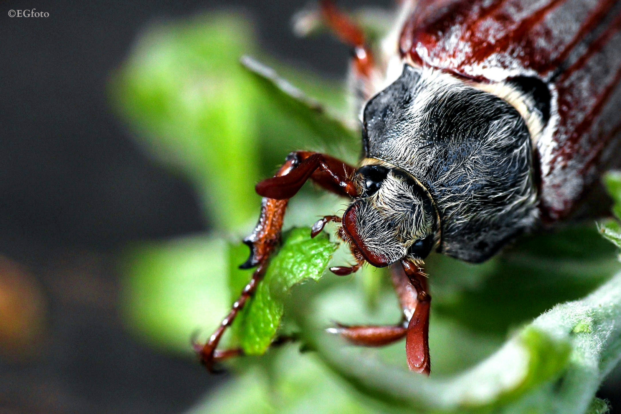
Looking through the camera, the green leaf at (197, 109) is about 5.6 centimetres away.
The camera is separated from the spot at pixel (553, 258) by 4.8 centimetres.
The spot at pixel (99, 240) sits 7.1 centimetres from the camera.
